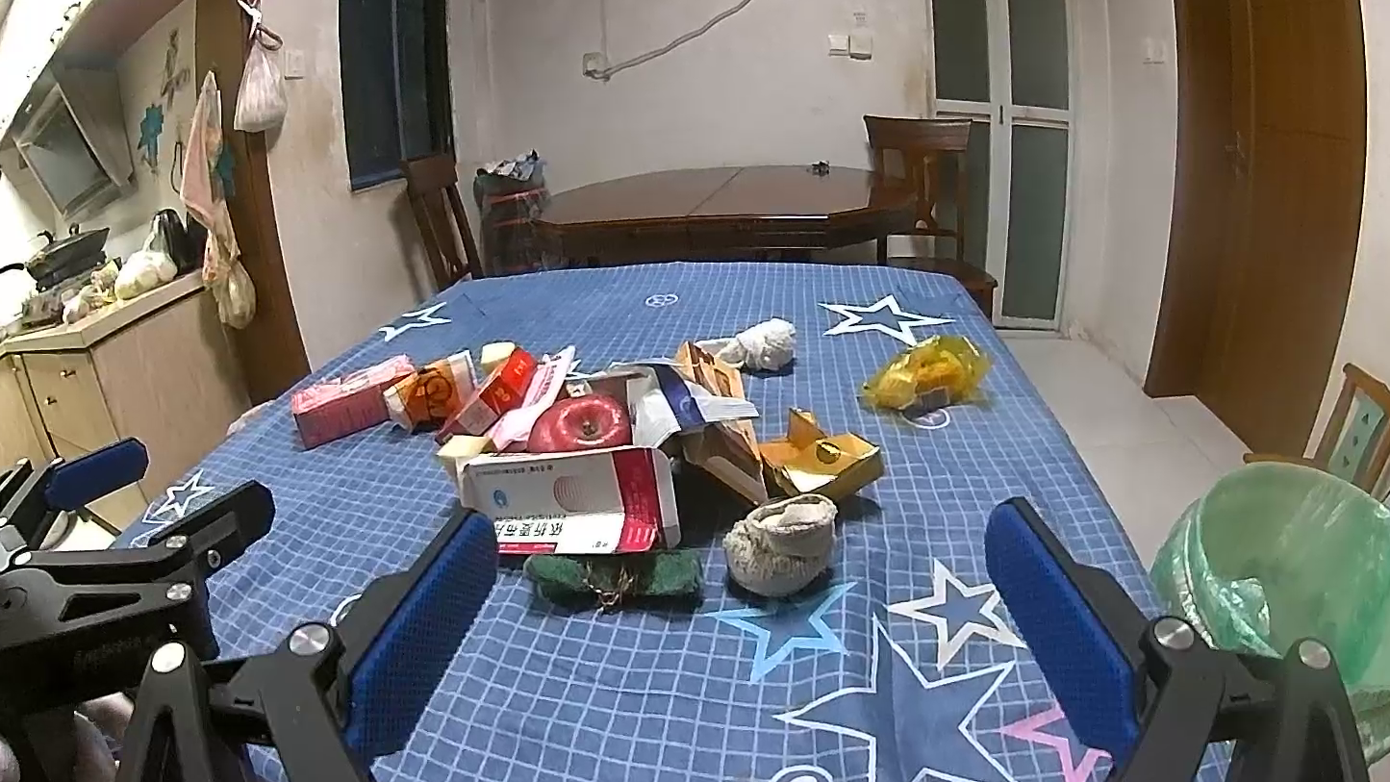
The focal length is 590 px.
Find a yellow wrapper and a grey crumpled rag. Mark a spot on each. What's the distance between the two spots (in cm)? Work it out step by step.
Yellow wrapper: pixel (927, 373), depth: about 45.7 cm
Grey crumpled rag: pixel (783, 546), depth: about 28.1 cm
Difference in the image plane: about 14.9 cm
Depth difference = 45.7 - 28.1 = 17.6 cm
Straight-line distance = sqrt(difference in the image plane^2 + depth difference^2) = sqrt(14.9^2 + 17.6^2) = 23.1 cm
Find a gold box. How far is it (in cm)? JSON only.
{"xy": [821, 465], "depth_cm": 34.3}
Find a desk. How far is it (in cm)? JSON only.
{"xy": [644, 724], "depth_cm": 22.0}
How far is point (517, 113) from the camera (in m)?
2.373
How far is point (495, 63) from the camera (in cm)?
229.1
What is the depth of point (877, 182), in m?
1.884
